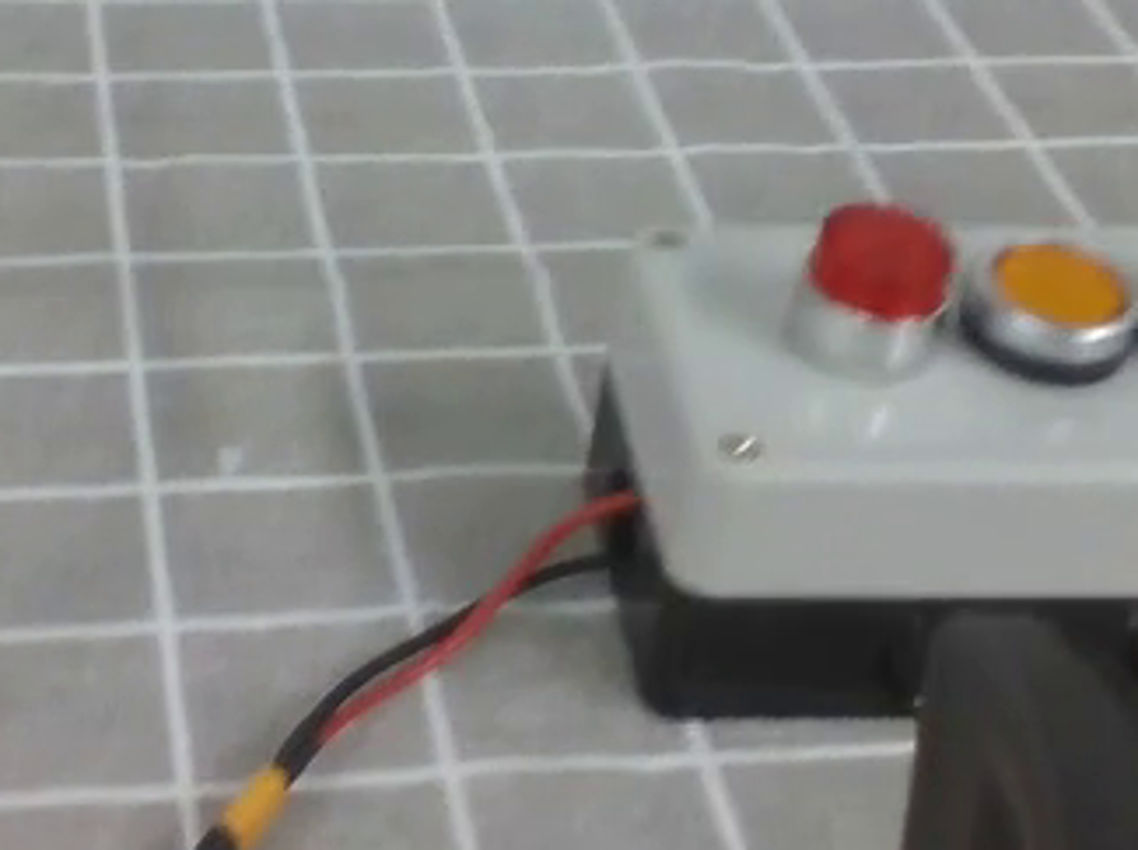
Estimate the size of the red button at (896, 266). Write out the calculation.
True span ≈ 2.3 cm
Edges: (817, 240), (950, 284)
Apparent span = √((950 − 817)² + (284 − 240)²) = 140 px
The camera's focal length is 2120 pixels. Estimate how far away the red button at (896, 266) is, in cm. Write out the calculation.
Distance = focal length × true span ÷ apparent span = 2120 × 2.3 ÷ 140 = 34.8 cm
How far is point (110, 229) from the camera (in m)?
0.506
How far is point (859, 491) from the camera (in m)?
0.359
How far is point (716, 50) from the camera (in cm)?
58.1
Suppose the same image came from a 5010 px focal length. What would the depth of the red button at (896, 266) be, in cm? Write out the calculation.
Distance = focal length × true span ÷ apparent span = 5010 × 2.3 ÷ 140 = 82.3 cm
